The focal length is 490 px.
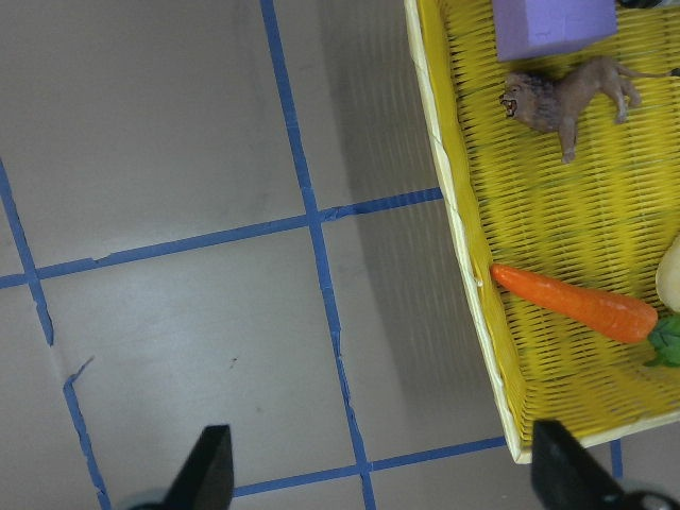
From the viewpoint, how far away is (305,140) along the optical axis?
40.1 centimetres

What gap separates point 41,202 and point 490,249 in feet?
1.23

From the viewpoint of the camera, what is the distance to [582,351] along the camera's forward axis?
1.407ft

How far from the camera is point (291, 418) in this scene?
1.467ft

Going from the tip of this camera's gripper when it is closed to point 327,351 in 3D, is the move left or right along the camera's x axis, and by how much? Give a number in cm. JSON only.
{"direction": "left", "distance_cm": 2.4}

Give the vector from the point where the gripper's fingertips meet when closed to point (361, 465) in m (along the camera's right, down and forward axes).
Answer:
(0.007, 0.136, 0.297)

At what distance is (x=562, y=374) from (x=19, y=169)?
1.602 ft

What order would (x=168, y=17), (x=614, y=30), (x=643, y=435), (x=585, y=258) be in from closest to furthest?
(x=614, y=30) → (x=168, y=17) → (x=585, y=258) → (x=643, y=435)

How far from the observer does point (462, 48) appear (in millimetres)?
385

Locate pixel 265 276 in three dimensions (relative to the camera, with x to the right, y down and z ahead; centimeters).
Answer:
(-6.5, 1.7, 42.2)

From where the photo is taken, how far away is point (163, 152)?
0.40 metres

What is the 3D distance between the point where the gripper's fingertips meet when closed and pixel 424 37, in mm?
271

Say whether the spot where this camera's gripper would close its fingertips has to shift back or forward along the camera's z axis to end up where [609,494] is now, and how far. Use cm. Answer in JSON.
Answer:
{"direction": "back", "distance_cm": 5.1}

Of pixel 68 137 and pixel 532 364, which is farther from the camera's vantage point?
pixel 532 364

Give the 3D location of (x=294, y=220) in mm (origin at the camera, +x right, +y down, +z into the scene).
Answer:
(-39, -30, 413)

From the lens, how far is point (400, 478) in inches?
18.13

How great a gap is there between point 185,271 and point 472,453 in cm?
30.8

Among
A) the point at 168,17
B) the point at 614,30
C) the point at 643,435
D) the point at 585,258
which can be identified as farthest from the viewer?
the point at 643,435

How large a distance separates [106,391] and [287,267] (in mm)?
198

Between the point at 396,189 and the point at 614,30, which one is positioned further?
the point at 396,189

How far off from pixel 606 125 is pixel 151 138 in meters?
0.37

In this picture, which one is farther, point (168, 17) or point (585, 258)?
point (585, 258)

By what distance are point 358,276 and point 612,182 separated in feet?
0.74

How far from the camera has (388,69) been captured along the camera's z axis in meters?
0.39

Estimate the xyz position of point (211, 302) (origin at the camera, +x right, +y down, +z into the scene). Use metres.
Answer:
(-0.111, 0.039, 0.425)

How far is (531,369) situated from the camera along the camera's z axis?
42.7 cm

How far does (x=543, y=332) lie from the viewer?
0.42m
